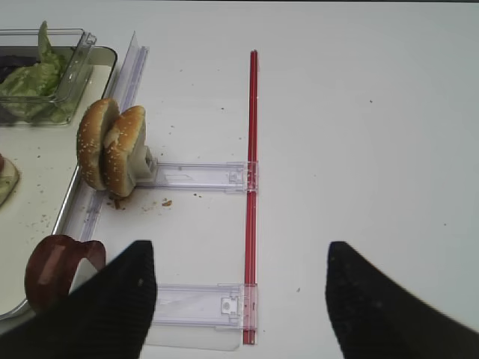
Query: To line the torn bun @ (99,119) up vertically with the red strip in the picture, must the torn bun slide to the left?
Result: no
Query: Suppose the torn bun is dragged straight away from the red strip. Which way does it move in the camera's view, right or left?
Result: left
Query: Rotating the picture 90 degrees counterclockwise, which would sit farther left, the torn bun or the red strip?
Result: the torn bun
